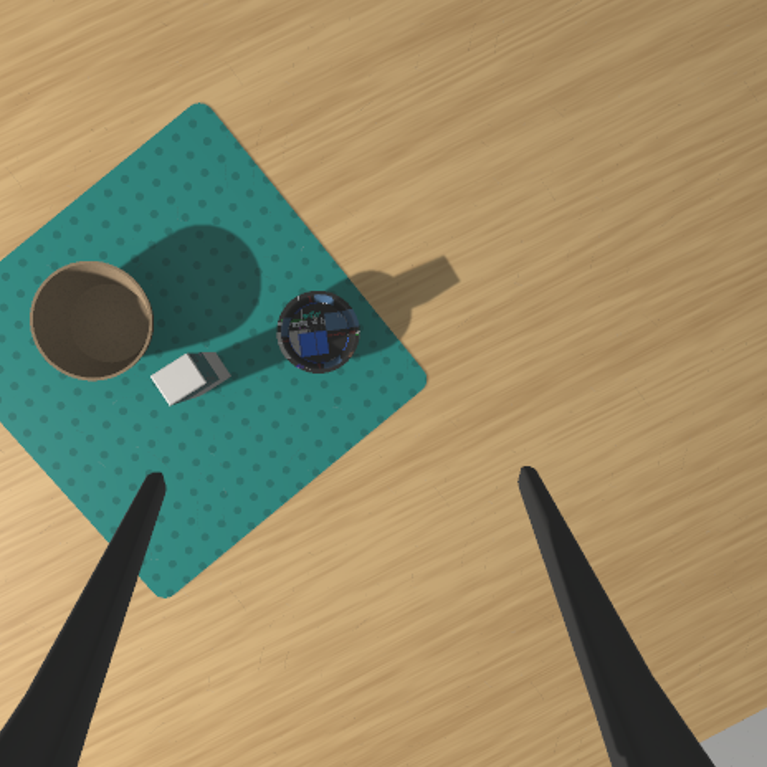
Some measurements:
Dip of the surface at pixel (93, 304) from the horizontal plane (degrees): 0
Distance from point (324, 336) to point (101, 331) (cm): 16.5
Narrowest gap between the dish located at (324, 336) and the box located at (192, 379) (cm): 4.4
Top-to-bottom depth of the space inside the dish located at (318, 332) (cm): 1.5
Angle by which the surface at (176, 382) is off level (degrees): 0
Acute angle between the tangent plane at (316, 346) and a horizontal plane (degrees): 0
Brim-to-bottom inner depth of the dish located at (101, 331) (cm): 3.2
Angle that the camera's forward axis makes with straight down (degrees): 6
